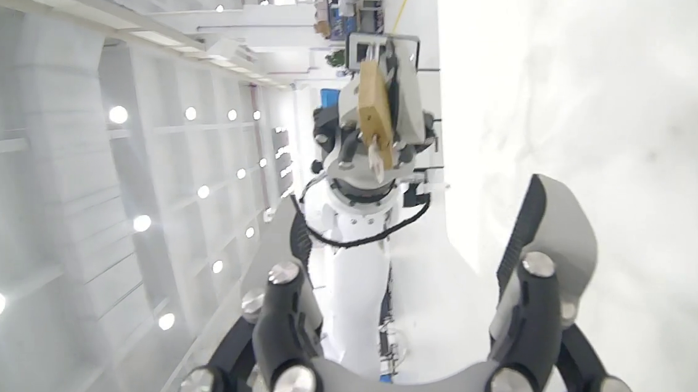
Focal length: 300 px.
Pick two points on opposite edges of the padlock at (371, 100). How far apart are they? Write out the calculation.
True span ≈ 5.6 cm
Edge pixels: (365, 60), (382, 170)
Apparent span = sqrt((382 - 365)^2 + (170 - 60)^2) = 111 px
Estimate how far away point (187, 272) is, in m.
3.69
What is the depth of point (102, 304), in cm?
254.2
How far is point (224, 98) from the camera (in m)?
4.87
